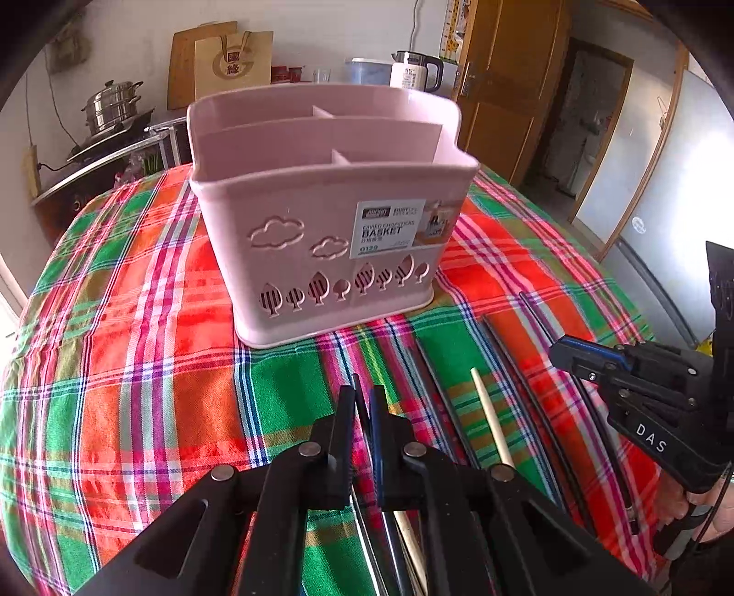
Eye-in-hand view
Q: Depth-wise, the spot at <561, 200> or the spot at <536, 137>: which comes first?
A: spot at <536, 137>
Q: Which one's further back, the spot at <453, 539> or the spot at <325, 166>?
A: spot at <325, 166>
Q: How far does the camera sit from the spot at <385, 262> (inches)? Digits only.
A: 6.3
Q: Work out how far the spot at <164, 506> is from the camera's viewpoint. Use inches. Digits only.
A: 3.8
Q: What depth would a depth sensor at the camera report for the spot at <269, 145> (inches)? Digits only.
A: 4.6
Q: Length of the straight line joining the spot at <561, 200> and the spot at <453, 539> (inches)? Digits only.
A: 143.5
